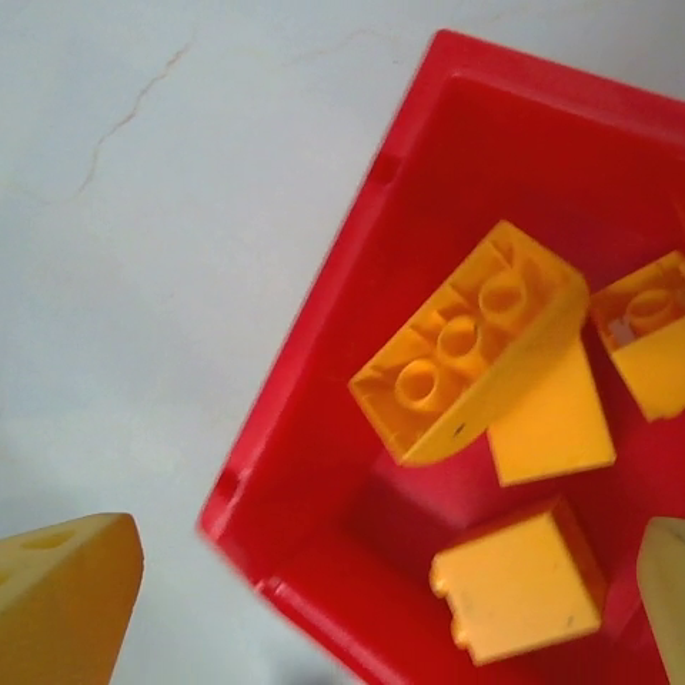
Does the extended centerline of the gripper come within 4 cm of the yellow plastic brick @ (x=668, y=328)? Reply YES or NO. NO
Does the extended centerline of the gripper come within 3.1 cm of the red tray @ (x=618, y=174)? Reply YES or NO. NO
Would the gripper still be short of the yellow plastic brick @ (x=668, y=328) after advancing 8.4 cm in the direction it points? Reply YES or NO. NO
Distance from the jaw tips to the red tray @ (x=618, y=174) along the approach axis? 6.7 cm
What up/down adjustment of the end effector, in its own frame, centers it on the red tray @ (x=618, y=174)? up 4.8 cm
